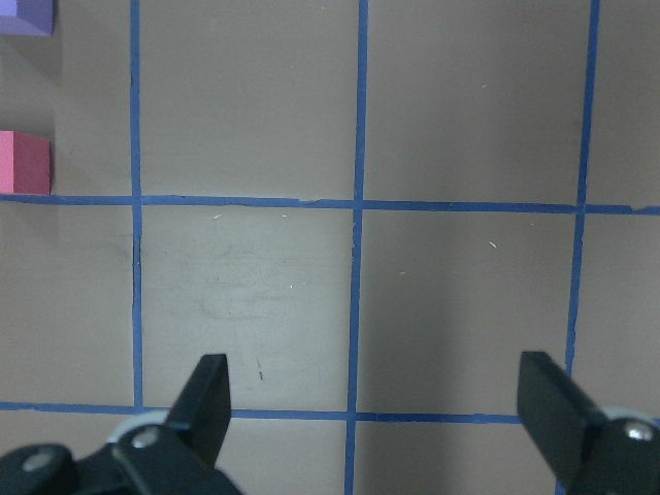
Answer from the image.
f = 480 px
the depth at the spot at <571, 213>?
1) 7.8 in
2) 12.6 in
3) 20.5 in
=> 3
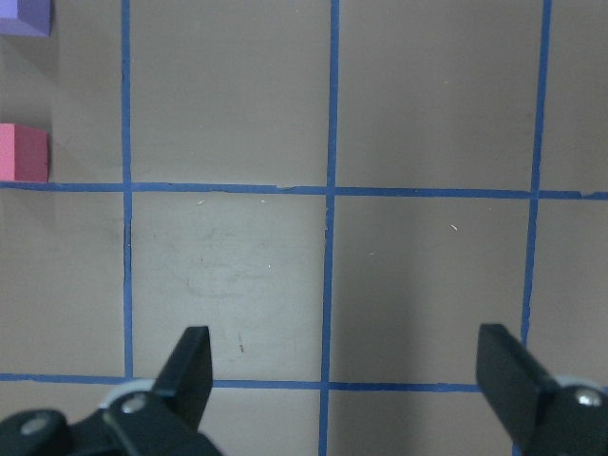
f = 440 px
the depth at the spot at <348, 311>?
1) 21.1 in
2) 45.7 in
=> 1
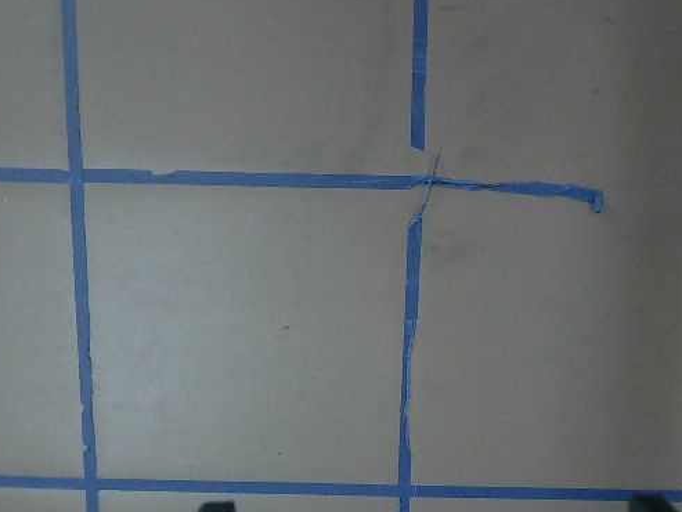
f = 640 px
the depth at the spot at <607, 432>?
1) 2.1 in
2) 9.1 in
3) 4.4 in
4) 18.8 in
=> 4
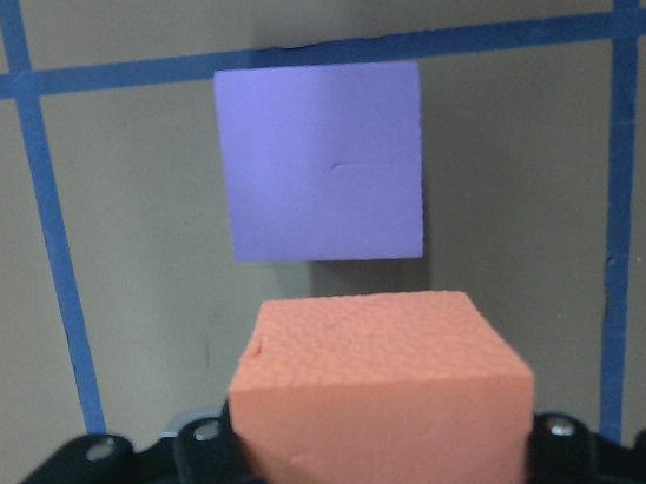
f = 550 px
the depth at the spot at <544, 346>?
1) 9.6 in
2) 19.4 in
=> 1
